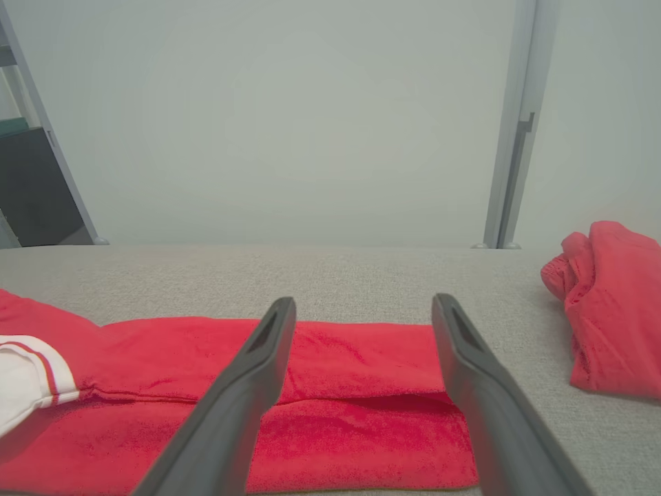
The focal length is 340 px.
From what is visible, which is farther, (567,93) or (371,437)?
(567,93)

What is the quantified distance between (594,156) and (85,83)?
1.03m

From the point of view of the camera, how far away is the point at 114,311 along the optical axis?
1.132 feet

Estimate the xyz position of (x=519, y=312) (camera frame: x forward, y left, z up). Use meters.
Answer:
(0.299, -0.177, -0.060)

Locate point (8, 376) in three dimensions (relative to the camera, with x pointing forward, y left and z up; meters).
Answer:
(0.235, 0.221, -0.088)

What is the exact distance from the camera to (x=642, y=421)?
19.1 cm

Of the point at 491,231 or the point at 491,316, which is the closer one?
the point at 491,316

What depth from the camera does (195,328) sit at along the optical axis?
0.924ft

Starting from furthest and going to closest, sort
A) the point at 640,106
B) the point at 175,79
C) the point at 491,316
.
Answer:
the point at 175,79, the point at 640,106, the point at 491,316

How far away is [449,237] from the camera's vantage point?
0.75 metres

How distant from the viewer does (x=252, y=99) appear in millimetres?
703

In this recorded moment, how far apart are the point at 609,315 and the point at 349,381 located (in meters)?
0.19

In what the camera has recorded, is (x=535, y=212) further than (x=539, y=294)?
Yes

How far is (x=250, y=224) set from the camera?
827 millimetres

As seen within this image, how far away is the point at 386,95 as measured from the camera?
652mm

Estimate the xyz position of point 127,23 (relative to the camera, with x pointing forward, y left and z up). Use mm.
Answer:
(682, 379, 419)

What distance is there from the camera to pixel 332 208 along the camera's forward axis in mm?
769

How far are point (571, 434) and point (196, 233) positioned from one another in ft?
2.76

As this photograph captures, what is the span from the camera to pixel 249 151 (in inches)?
29.48

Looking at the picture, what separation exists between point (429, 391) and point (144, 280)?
348 millimetres

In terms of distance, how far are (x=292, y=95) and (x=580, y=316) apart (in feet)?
2.05

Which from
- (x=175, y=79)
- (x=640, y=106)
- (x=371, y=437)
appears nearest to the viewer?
(x=371, y=437)

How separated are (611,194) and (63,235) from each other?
209.3 centimetres
